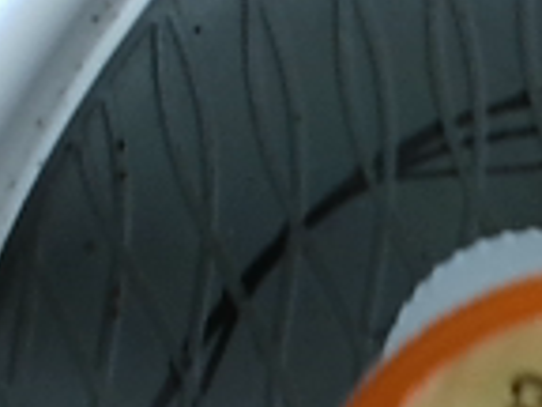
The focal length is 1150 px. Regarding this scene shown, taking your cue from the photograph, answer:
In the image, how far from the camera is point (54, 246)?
0.131 m

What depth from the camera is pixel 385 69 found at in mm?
123

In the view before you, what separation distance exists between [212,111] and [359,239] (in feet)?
0.070

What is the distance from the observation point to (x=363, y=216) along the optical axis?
12.7 cm

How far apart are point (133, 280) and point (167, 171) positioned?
13 mm

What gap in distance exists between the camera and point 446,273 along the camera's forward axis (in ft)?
0.414

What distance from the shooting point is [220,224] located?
129 mm

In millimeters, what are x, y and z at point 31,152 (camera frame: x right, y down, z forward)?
(-26, -6, 129)

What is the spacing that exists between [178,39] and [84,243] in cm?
2.5

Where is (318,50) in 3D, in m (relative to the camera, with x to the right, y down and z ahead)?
(0.005, -0.016, 0.124)

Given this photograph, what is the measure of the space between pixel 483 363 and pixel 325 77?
4.9 cm

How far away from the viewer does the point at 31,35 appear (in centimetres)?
12.1

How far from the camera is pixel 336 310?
12.9 centimetres

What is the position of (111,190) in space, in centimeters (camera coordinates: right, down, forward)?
(-1.8, -0.2, 12.9)

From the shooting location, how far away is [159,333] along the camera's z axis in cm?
13.2

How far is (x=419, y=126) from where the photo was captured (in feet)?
0.408
